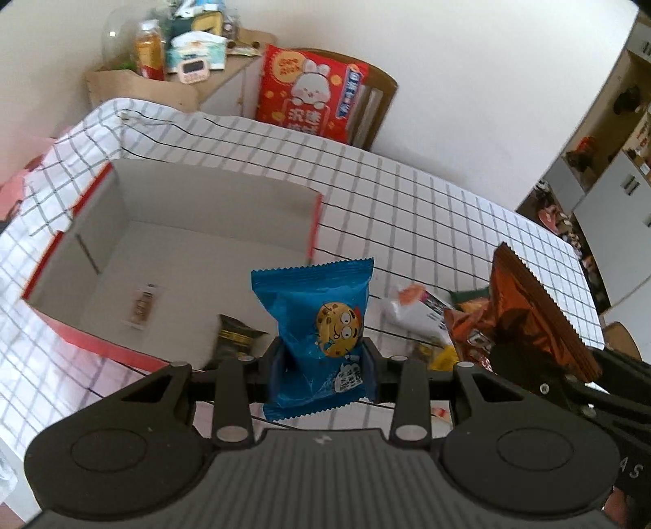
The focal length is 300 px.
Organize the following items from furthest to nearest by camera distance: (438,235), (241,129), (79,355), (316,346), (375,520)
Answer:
1. (241,129)
2. (438,235)
3. (79,355)
4. (316,346)
5. (375,520)

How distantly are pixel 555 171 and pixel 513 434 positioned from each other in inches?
128.48

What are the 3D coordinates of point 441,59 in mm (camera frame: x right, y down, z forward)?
(423, -754, 828)

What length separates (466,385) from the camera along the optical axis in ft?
0.250

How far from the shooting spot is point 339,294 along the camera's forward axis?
0.144 m

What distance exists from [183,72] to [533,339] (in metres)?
0.780

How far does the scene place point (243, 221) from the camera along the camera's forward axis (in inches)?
14.45

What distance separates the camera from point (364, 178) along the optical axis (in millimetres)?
525

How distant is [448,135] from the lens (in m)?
1.072

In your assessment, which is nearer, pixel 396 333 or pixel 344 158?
pixel 396 333

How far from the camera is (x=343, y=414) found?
0.300 metres

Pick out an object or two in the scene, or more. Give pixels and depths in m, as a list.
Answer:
- blue cookie packet (321, 330): 0.134 m
- dark packet (236, 337): 0.294 m
- white wrapper (414, 309): 0.351 m
- open red-edged box (109, 179): 0.295 m

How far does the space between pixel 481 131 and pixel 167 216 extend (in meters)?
1.180

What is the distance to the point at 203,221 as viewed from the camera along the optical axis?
371 mm

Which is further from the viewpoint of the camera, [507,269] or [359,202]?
[359,202]

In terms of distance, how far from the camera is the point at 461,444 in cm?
5.2

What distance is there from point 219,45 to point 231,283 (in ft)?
2.154

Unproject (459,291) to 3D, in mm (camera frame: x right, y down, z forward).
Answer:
(202, 31, 418)
